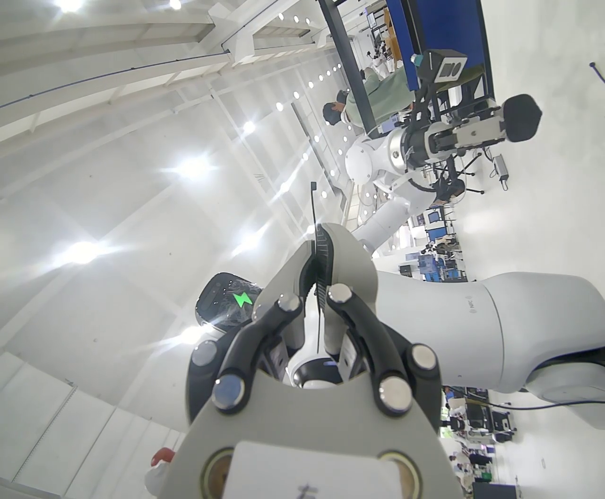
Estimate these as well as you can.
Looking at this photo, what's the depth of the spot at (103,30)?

approx. 2.36 m

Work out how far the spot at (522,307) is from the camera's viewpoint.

approx. 0.40 m

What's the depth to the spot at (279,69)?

approx. 5.23 m

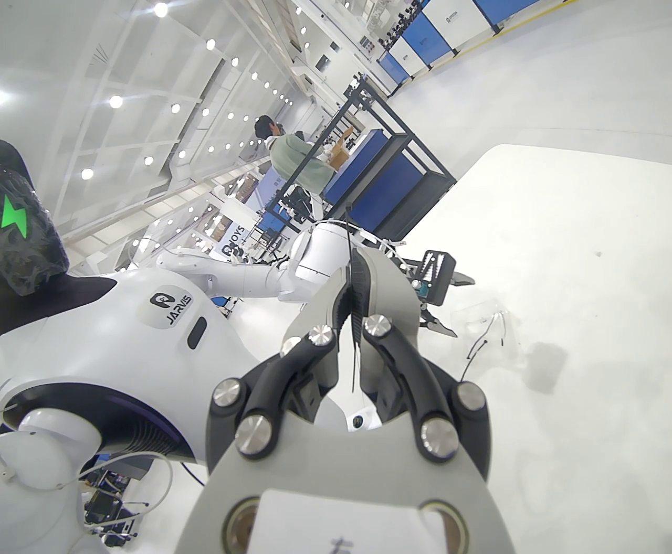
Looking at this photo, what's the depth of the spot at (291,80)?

approx. 5.97 m

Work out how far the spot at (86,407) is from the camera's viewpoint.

approx. 0.28 m

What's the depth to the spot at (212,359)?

approx. 0.43 m

